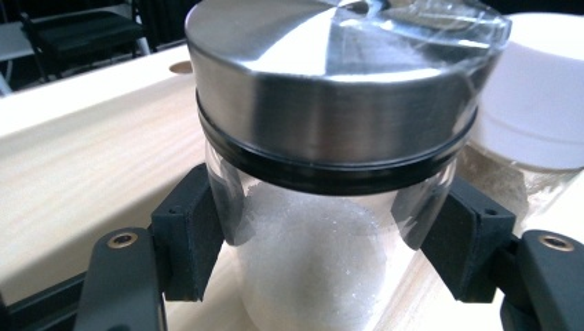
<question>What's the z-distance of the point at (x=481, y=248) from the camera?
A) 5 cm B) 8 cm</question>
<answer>B)</answer>
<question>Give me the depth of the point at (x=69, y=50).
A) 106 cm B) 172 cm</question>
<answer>A)</answer>
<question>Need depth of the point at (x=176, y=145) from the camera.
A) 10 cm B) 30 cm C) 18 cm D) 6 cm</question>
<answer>B)</answer>
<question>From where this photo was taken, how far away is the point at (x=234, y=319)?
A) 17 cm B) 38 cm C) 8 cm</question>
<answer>A)</answer>
